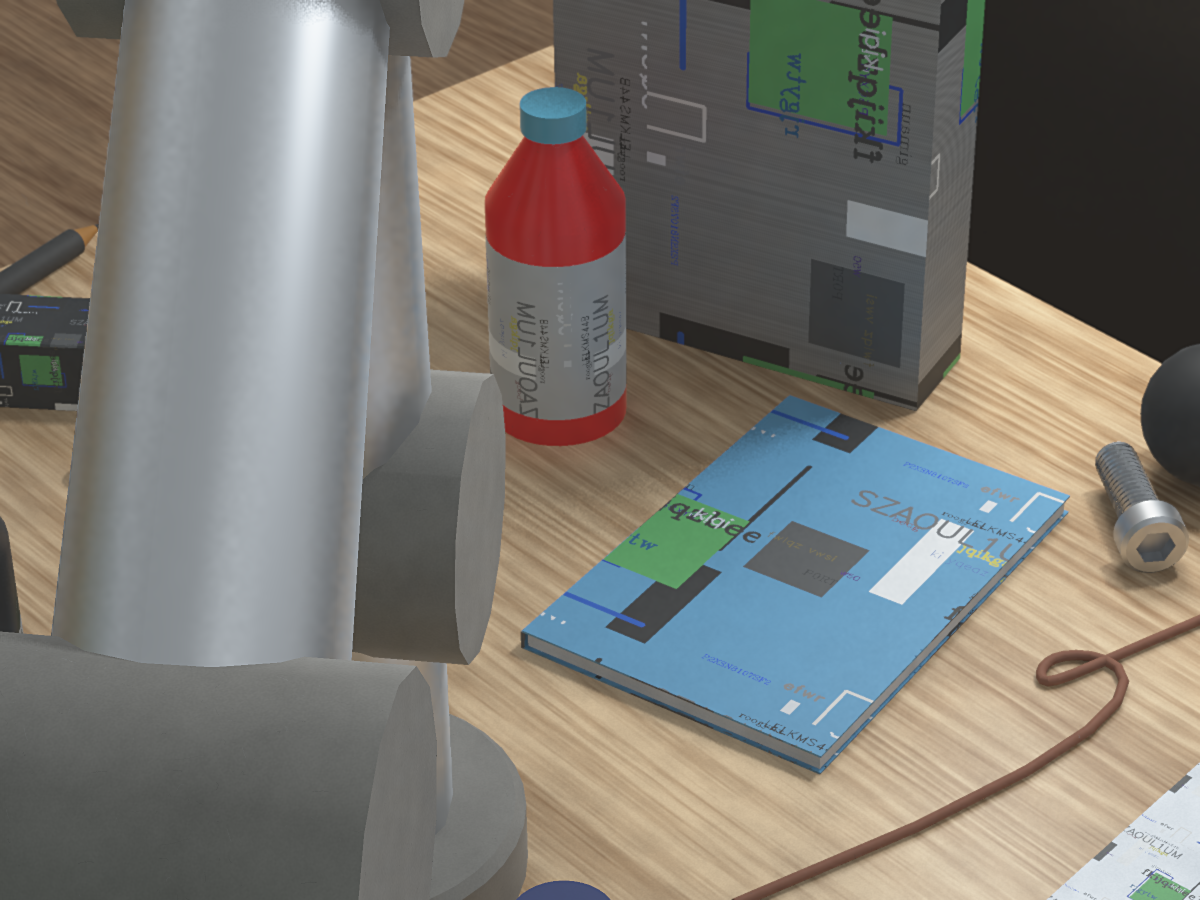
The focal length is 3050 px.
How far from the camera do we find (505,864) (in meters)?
1.16

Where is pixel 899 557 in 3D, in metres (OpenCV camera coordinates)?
(0.132, 0.048, 1.349)

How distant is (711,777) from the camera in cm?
124.3

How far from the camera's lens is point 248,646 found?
77.4 cm

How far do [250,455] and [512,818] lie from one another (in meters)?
0.40

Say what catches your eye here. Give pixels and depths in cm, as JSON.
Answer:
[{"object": "bolt", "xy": [1140, 512], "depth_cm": 134.2}, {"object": "bottle", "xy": [557, 279], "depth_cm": 138.8}]

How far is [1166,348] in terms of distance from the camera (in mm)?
1792

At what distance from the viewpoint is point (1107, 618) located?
132.8cm

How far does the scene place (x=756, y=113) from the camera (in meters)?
1.42

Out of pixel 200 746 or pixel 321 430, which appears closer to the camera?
pixel 200 746

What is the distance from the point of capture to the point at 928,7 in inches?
52.87

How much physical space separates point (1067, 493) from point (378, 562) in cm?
46.1

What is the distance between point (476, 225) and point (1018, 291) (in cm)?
28.7

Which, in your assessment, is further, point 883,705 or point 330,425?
point 883,705

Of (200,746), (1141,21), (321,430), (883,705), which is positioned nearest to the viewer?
(200,746)

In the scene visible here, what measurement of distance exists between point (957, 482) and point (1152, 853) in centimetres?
24.7

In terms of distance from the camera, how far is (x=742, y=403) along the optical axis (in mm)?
1469

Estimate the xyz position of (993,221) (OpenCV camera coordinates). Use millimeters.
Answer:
(241, -140, 1865)
